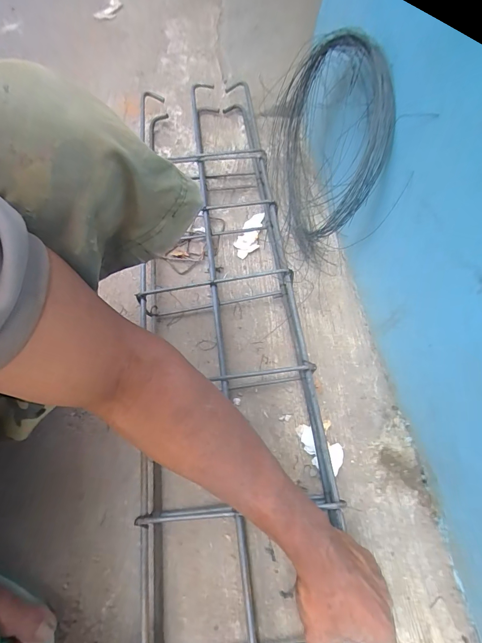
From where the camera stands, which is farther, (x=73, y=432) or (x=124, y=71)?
(x=124, y=71)

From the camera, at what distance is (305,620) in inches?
11.35

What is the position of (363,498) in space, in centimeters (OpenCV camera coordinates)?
(16.2, 23.4, 43.7)

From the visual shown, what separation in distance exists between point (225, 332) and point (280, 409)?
0.495 ft

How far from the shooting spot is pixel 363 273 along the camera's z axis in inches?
22.08

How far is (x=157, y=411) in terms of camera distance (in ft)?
0.792

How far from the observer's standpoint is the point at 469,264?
12.91 inches

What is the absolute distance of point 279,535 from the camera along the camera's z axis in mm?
282

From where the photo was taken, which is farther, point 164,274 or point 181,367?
point 164,274

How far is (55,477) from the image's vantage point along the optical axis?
17.46 inches

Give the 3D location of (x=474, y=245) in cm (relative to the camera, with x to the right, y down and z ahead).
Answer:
(22.9, -7.5, 32.4)

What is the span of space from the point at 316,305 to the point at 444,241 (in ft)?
0.741

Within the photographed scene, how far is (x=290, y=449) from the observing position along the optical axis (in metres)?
0.468

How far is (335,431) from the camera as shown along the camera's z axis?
0.474 metres

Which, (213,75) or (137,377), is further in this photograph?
(213,75)

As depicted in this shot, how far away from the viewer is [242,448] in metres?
0.276

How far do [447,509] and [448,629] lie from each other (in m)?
0.126

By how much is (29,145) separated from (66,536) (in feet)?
1.494

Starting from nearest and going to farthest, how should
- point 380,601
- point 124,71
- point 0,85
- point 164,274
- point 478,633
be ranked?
point 0,85 → point 380,601 → point 478,633 → point 164,274 → point 124,71

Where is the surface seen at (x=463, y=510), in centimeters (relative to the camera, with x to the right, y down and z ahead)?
(26.8, 22.8, 39.7)

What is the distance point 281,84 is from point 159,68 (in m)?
0.349

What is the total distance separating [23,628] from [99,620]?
7.8 centimetres

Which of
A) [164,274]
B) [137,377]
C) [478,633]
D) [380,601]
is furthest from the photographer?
[164,274]
